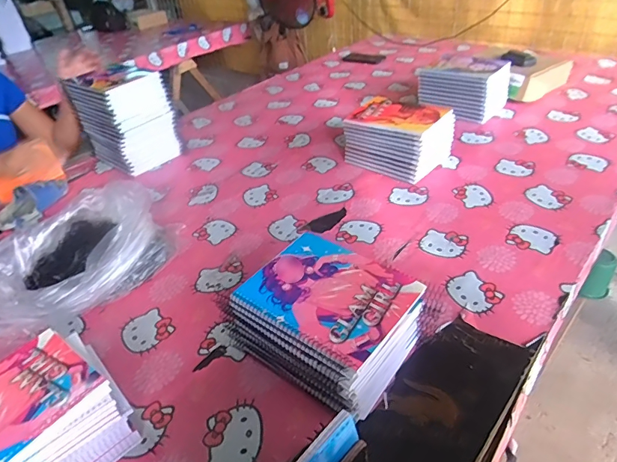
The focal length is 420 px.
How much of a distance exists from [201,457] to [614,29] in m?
2.321

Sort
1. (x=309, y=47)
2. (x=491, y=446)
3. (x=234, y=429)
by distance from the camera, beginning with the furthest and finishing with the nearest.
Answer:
1. (x=309, y=47)
2. (x=234, y=429)
3. (x=491, y=446)

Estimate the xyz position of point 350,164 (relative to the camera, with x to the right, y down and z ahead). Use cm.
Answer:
(10.4, -16.6, 104.2)

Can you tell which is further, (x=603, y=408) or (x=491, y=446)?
(x=603, y=408)

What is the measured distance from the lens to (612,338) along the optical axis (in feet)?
5.331

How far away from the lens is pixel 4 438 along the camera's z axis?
17.97 inches

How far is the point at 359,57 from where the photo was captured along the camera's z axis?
1.879 m

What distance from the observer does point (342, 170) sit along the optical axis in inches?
40.14

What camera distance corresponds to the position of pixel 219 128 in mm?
1343

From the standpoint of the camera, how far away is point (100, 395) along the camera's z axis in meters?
0.492

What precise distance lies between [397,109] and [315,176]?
0.806 ft

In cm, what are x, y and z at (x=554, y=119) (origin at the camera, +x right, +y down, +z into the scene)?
(68.3, -30.9, 114.5)

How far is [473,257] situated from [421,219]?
146 mm

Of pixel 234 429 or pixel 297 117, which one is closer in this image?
pixel 234 429

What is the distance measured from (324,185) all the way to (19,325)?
0.628 metres

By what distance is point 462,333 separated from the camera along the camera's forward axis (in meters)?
0.601

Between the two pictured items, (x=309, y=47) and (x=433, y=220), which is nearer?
(x=433, y=220)

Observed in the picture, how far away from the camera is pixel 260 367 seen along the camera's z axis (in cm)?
59.6

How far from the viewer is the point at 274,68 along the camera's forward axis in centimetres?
258.4

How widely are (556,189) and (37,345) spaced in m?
0.950

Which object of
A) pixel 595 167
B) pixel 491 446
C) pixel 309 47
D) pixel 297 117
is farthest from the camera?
pixel 309 47

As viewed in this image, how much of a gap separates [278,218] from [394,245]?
0.823 feet

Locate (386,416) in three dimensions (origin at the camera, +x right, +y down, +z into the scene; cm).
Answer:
(9.7, 23.0, 52.0)
